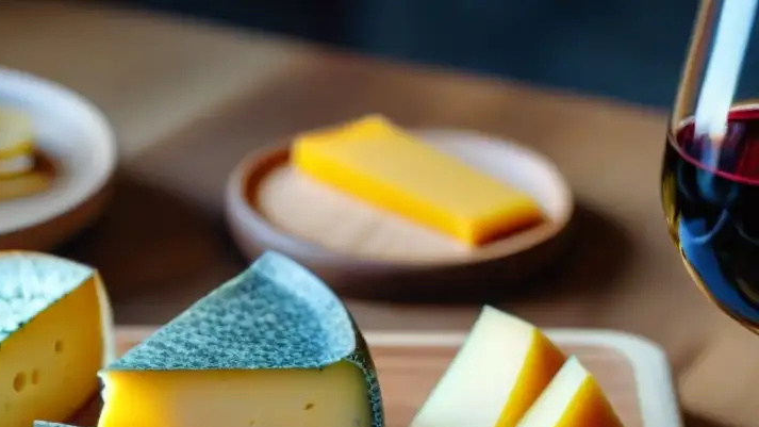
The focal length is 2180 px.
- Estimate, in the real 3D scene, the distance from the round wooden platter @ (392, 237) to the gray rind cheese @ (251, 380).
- Close to 0.178 m.
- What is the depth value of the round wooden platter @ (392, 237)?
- About 0.850 m.
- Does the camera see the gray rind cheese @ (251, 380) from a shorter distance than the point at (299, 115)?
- Yep.
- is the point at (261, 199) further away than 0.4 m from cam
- Yep.
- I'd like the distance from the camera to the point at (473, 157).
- Approximately 0.912 m.
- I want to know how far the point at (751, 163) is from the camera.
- Looks like 0.610 m.
